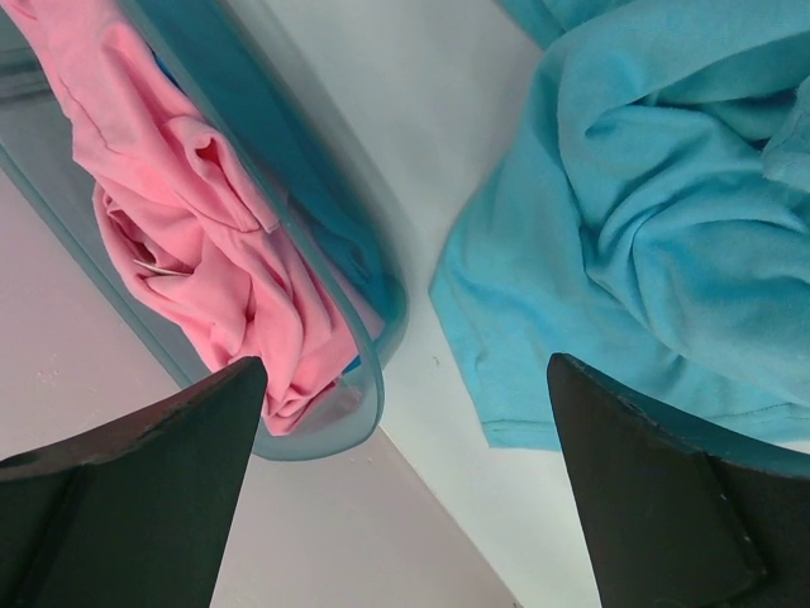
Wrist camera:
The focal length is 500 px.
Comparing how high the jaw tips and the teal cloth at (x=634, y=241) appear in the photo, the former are lower.
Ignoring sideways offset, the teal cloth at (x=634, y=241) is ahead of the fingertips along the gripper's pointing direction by 5.9 centimeters.
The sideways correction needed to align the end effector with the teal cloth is 8.9 centimeters to the right.
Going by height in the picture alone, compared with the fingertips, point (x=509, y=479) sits lower.
